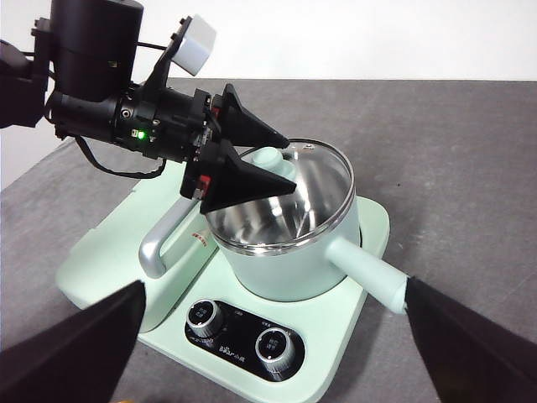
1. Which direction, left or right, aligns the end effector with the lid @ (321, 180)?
right
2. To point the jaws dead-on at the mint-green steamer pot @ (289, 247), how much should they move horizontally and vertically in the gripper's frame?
right: 1.2 cm, then down: 8.6 cm
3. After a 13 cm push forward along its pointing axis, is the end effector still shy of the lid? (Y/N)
Y
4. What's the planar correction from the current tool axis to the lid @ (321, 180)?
right: 5.0 cm, then down: 5.5 cm
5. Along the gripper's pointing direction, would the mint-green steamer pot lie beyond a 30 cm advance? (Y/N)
N
